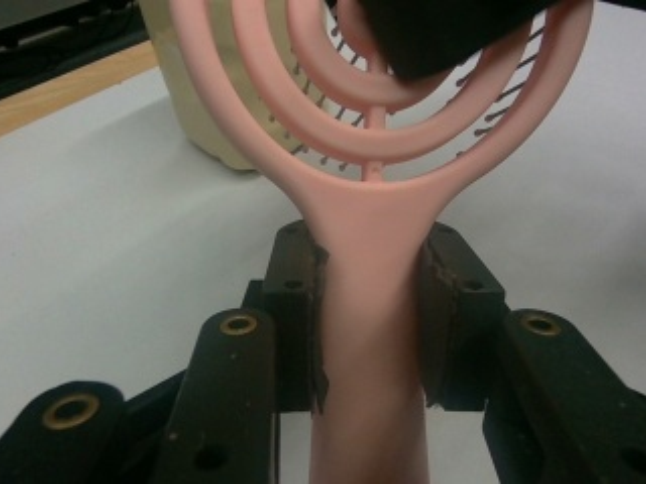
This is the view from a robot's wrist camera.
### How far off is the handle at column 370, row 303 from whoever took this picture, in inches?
3.6

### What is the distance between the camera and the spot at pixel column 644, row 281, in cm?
22.0

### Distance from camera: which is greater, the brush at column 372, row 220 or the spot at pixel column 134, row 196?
spot at pixel column 134, row 196

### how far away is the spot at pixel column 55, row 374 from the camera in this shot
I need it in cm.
19.9

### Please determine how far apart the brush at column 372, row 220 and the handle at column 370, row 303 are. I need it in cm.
1.7

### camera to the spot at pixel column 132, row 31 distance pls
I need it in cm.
180.5

